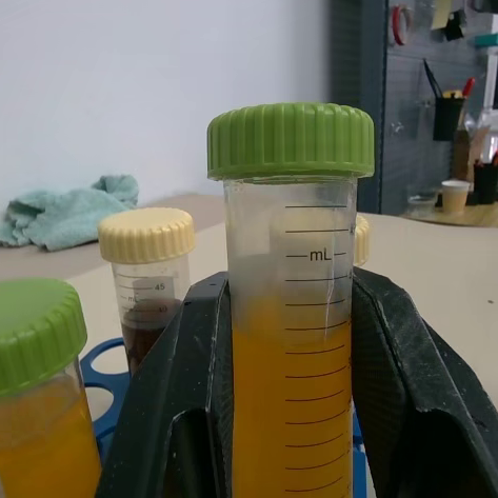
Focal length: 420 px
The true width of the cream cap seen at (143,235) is 3.3 cm.
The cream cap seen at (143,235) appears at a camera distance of 14.0 cm.
